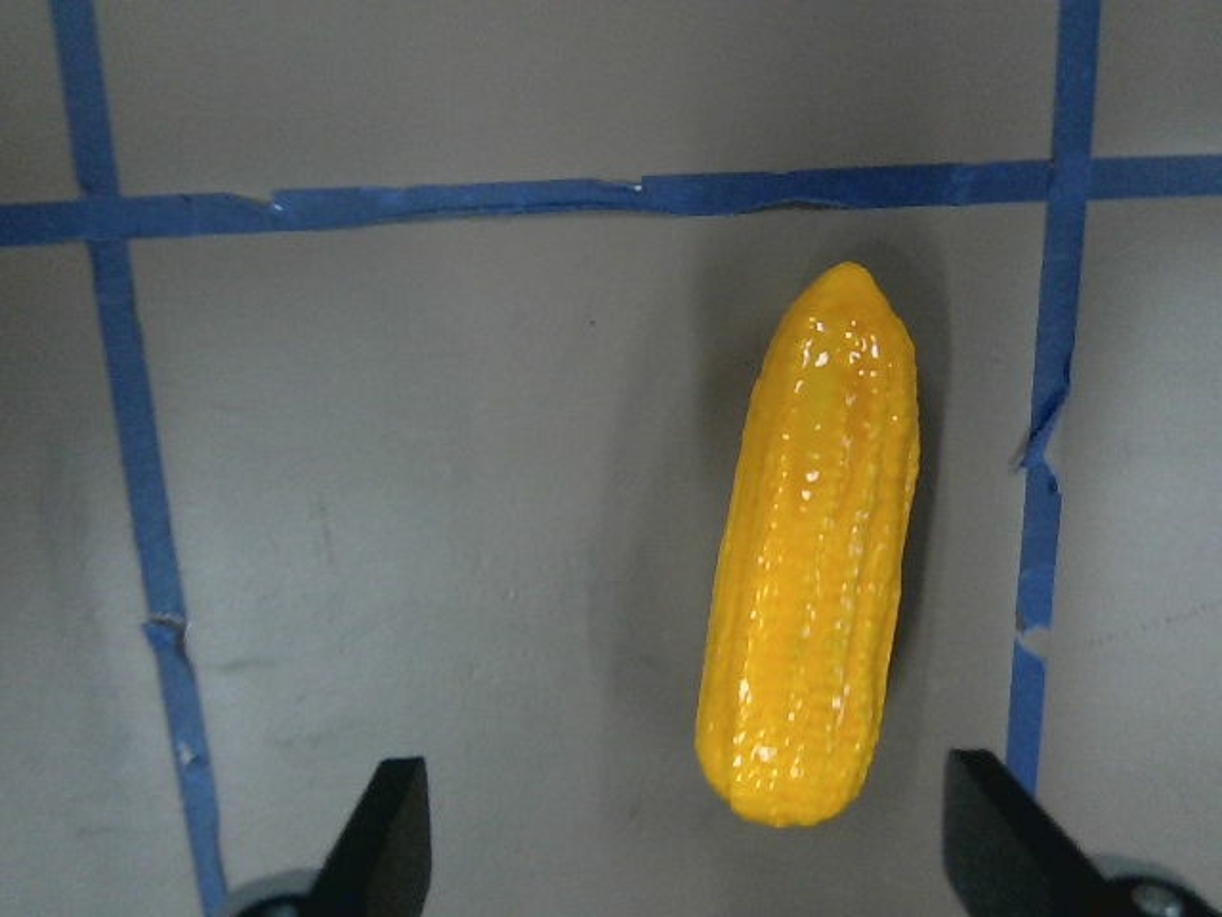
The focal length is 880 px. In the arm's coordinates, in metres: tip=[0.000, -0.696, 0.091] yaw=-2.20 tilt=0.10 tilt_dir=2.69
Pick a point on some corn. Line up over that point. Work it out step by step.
Corn: at (825, 478)
Going straight down, the gripper lands at: (655, 616)
Offset right in the picture ≈ 0.037 m
Offset up in the picture ≈ 0.046 m
Picture right, in the arm's axes = (cos(yaw), sin(yaw)) = (cos(-2.20), sin(-2.20)) = (-0.589, -0.808)
Picture up, in the arm's axes = (-sin(yaw), cos(yaw)) = (0.808, -0.589)
Move = offset right × picture right + offset up × picture up = 0.037 × (-0.589, -0.808) + 0.046 × (0.808, -0.589) = (0.015, -0.057) m
Target = tip + move = (0.000, -0.696) + (0.015, -0.057) = (0.015, -0.753) m
Length of the move = √(0.015² + (-0.057)²) = 0.059 m
Lined up to begin with (within 0.02 m)? 0.059 ≥ 0.02, so no
